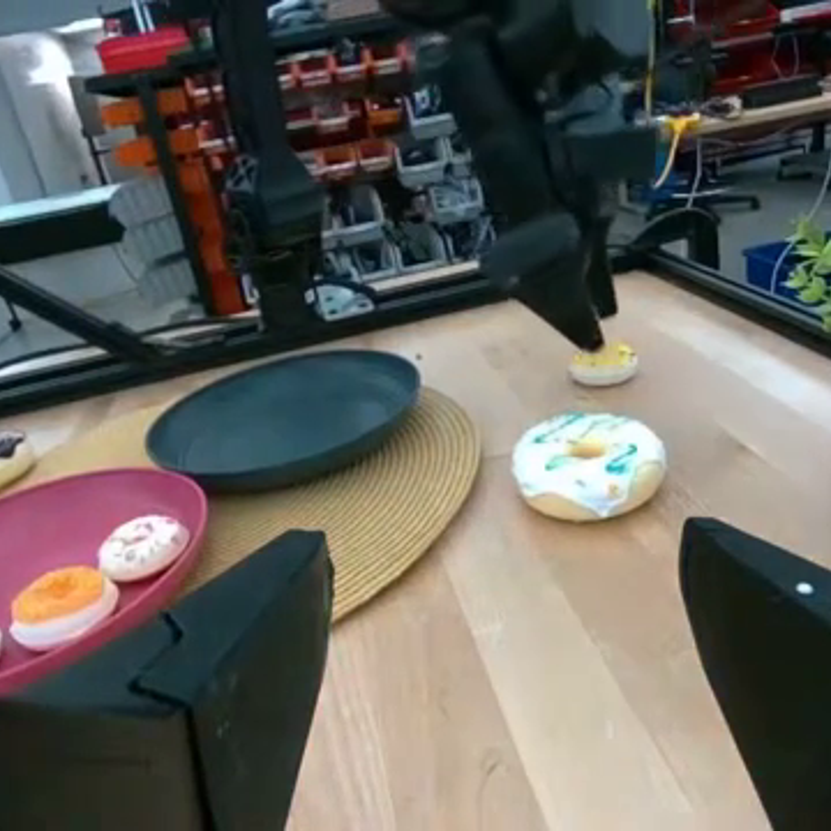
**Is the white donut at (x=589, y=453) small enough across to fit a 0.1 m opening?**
Yes.

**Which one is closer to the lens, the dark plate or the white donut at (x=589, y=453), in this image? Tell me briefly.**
Going with the white donut.

